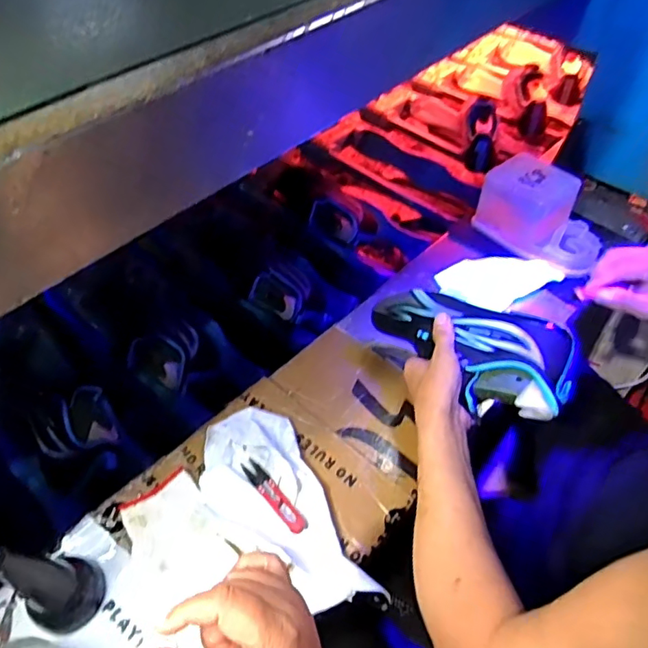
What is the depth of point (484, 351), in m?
0.56
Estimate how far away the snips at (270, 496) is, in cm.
60.0
